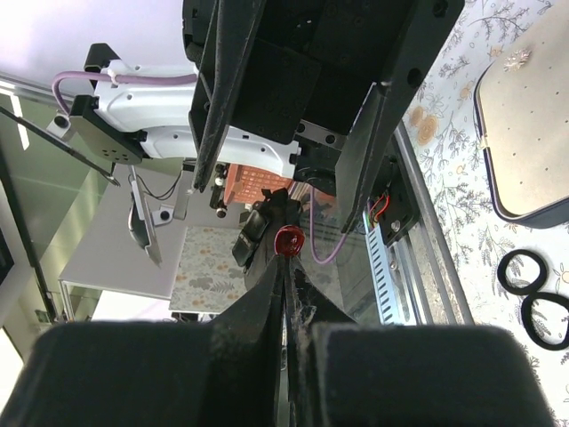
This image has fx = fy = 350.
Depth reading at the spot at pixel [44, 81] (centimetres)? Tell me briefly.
The camera is 73.2 cm from the spot at pixel [44, 81].
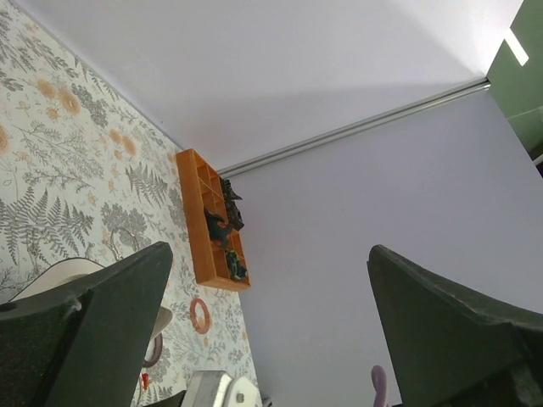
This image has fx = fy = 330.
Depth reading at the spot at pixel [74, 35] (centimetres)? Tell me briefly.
The camera is 55.5 cm from the spot at pixel [74, 35].
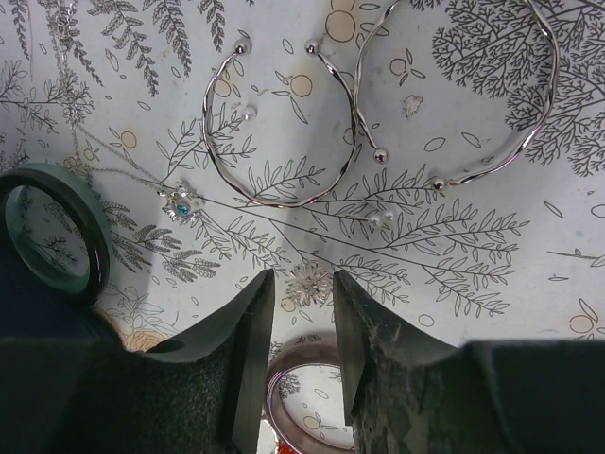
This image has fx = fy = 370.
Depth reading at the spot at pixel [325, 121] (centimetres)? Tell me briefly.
The camera is 14.0 cm from the spot at pixel [325, 121].
